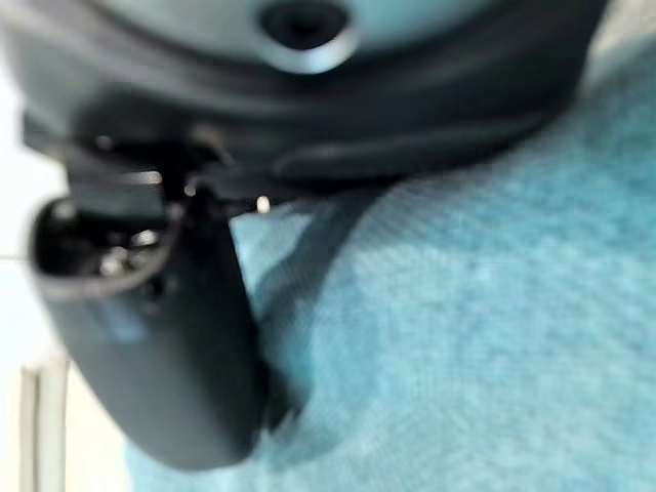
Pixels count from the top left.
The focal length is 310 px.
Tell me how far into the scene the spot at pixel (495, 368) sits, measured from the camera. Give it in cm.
7.7 centimetres
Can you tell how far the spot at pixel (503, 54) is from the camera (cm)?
4.5 centimetres
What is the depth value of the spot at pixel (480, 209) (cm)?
6.3 centimetres
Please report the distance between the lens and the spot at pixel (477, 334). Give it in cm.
9.1 centimetres
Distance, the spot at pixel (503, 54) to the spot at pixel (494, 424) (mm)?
69 millimetres
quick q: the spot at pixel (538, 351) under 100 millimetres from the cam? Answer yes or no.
yes
